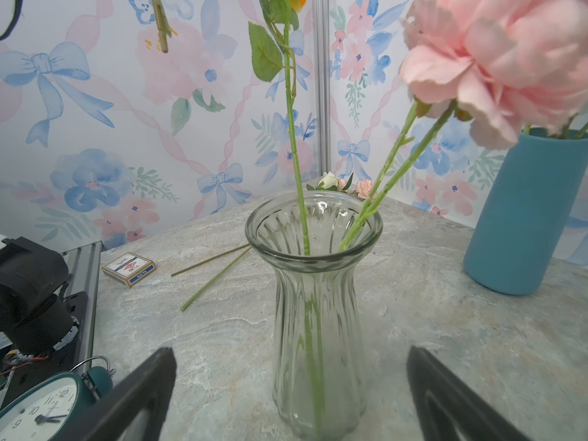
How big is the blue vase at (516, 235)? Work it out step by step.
Actual size ≈ 20.8 cm
Endpoints: (495, 290), (554, 139)
Size in pixels = √((554 − 495)² + (290 − 139)²) = 162 px
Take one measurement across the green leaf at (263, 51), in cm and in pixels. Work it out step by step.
Actual size ≈ 2.2 cm
Endpoints: (251, 53), (279, 50)
Size in pixels = √((279 − 251)² + (53 − 50)²) = 28 px
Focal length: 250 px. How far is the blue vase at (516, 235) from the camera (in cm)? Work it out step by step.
Distance = focal length × actual size / size in pixels = 250 × 20.8 / 162 = 32.1 cm
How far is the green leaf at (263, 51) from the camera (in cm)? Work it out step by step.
Distance = focal length × actual size / size in pixels = 250 × 2.2 / 28 = 19.6 cm
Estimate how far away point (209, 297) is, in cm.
43.3
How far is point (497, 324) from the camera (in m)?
0.34
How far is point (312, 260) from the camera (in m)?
0.14
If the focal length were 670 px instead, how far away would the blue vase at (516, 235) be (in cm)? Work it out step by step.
Distance = focal length × actual size / size in pixels = 670 × 20.8 / 162 = 86.0 cm
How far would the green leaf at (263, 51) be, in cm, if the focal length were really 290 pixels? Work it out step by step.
Distance = focal length × actual size / size in pixels = 290 × 2.2 / 28 = 22.8 cm
